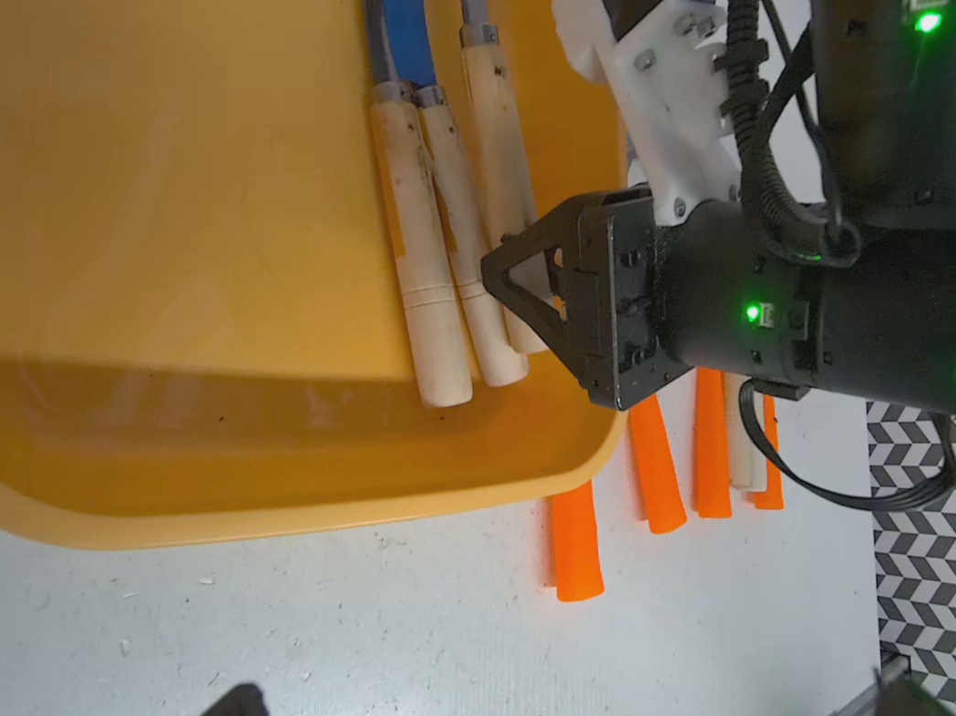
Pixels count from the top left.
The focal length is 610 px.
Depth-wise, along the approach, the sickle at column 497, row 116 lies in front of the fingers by 9 inches.
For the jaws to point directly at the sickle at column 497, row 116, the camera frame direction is up.
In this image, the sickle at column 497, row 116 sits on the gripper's left.
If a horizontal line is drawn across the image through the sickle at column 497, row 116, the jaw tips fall below it.
